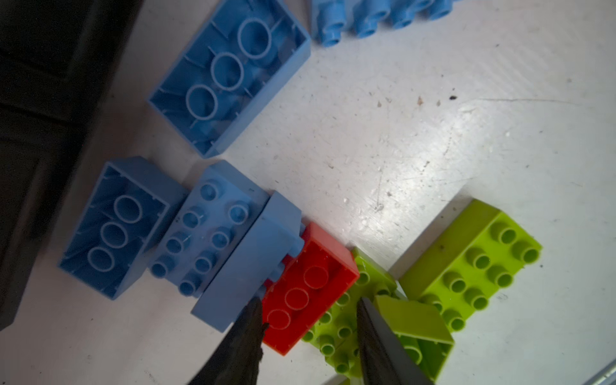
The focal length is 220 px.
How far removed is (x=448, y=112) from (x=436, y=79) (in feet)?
0.06

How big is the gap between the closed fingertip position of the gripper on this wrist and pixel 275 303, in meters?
0.03

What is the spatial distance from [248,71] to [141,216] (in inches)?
3.15

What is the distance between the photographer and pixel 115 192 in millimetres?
105

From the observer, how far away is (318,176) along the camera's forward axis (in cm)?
11.9

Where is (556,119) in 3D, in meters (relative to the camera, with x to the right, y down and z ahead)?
(0.127, -0.033, 0.111)

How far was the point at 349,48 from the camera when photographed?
0.339 feet

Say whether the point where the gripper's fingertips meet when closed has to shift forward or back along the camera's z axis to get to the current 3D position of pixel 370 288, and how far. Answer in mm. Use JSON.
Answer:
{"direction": "forward", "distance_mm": 30}

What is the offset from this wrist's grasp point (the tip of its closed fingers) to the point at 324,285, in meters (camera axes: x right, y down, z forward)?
(0.008, -0.004, 0.017)

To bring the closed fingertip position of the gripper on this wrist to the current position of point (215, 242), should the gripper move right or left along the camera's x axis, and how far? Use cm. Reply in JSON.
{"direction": "left", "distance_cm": 4.5}

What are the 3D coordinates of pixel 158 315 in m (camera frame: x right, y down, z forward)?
(-0.101, 0.080, 0.144)

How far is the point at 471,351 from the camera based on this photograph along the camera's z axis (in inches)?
5.86

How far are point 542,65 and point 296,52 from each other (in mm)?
120

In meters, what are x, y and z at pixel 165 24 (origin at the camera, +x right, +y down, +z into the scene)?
(-0.068, -0.073, 0.102)

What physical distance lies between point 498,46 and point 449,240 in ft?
0.31

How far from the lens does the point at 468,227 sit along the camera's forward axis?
0.12 metres

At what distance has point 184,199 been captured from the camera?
0.364 ft

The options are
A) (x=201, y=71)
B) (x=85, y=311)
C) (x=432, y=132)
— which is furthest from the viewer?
(x=85, y=311)

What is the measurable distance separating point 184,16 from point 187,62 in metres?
0.03

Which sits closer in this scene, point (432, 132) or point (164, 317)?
point (432, 132)

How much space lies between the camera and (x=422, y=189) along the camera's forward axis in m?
0.12

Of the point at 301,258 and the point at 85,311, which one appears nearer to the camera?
the point at 301,258

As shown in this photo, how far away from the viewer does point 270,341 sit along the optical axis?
120 mm

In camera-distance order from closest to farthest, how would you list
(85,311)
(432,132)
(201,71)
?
(201,71), (432,132), (85,311)

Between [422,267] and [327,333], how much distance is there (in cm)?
6.8

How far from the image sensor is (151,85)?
0.356 feet

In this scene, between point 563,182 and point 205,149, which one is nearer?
point 205,149
